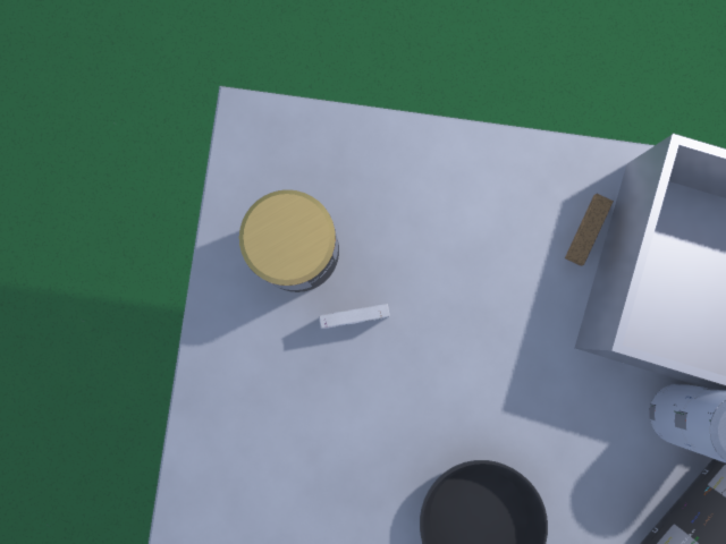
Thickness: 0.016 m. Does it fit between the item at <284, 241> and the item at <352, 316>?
yes

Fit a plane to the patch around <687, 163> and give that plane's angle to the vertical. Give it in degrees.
0 degrees

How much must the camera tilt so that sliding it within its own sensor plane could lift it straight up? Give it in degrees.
86 degrees

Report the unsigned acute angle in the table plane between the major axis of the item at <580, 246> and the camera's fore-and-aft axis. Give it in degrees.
26 degrees

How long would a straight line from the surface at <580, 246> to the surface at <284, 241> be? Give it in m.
0.270 m

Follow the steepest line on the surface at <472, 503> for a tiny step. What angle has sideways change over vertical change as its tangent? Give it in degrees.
90 degrees

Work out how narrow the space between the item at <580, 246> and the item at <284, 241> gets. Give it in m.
0.201 m

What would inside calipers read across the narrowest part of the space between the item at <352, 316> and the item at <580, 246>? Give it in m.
0.165 m

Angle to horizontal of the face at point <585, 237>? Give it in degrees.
1 degree

